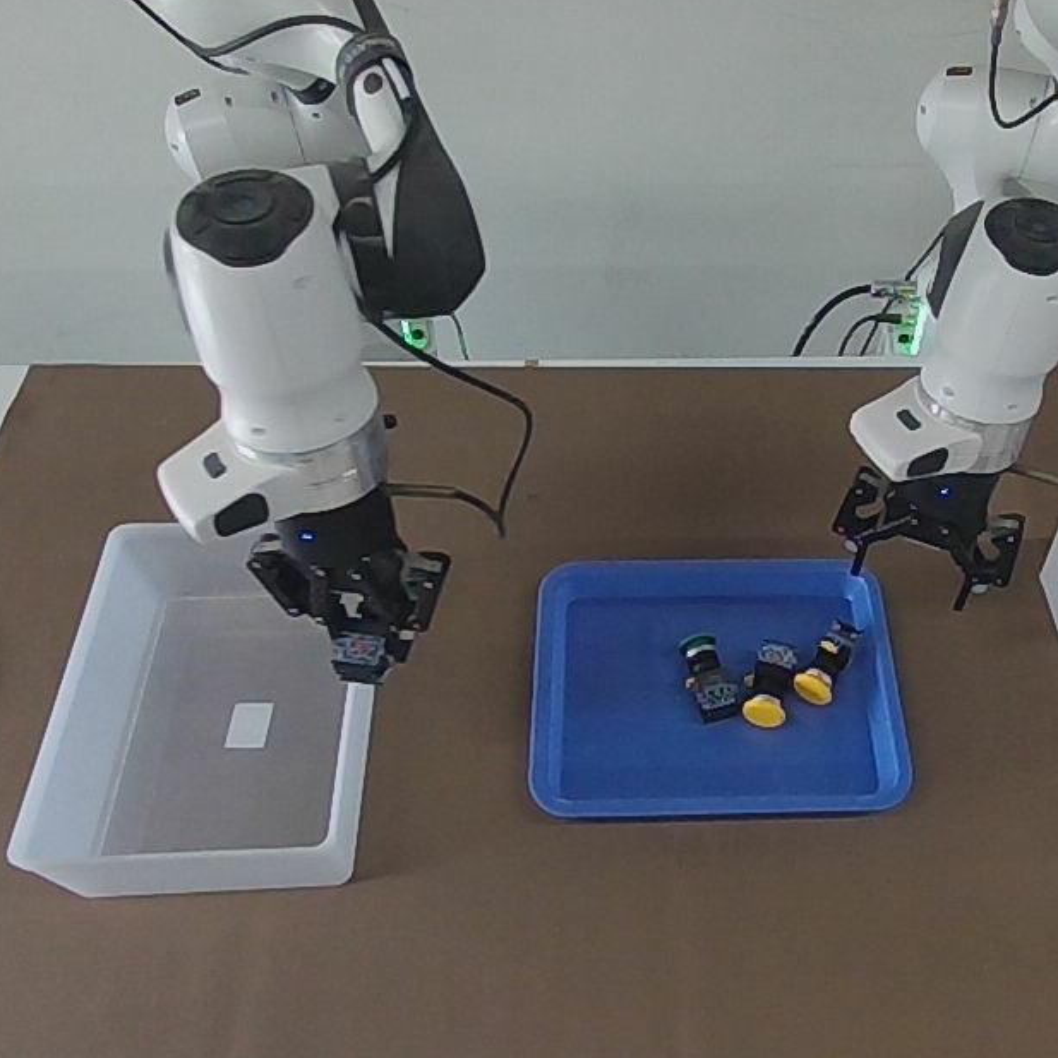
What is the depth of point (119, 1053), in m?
0.80
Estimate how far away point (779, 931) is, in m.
0.86
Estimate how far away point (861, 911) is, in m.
0.87
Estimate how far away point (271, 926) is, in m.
0.85
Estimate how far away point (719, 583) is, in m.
1.05
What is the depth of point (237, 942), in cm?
84.5
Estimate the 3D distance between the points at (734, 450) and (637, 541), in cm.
16.7
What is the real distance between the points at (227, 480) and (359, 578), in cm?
12.6
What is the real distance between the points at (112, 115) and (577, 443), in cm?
103.9
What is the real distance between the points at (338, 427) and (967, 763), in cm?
63.2
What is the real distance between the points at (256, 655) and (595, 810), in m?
0.37
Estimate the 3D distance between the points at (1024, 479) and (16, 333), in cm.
183.0
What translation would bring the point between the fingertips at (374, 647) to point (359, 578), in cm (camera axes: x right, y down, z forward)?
1.4, -5.2, -8.7
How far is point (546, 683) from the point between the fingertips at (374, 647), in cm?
21.1
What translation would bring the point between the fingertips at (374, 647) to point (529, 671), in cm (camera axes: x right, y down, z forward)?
8.9, 3.7, 19.5
